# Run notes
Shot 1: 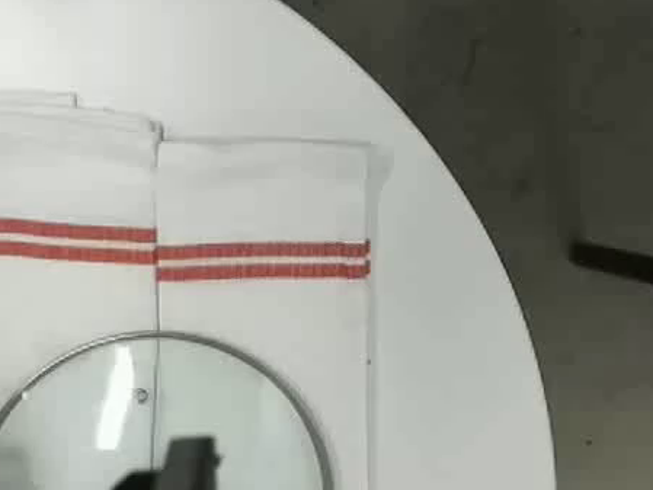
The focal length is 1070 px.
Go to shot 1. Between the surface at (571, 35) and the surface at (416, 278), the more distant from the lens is the surface at (571, 35).
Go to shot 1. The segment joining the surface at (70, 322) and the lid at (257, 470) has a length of 6.4in.
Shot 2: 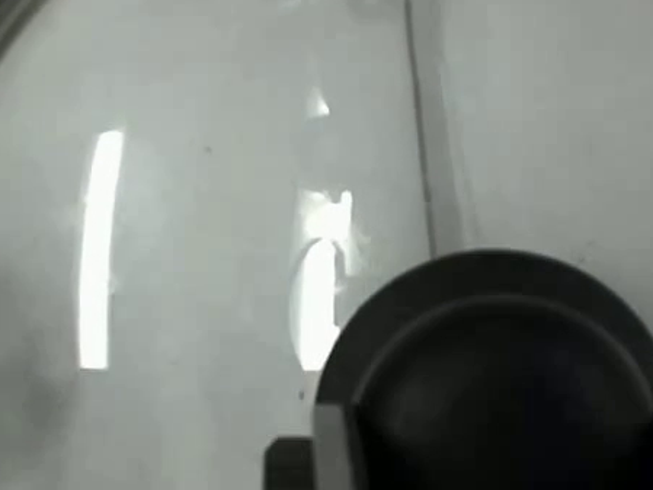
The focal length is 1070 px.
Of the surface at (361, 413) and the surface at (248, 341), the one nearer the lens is the surface at (361, 413).
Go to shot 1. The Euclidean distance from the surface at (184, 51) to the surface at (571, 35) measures 36.7in.
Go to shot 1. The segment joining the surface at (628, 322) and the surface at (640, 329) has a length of 0.8in.
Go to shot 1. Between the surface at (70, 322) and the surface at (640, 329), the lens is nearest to the surface at (70, 322).
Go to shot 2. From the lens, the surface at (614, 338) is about 6.5in away.
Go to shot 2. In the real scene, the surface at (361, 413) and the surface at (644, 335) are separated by 1.9in, point to point.
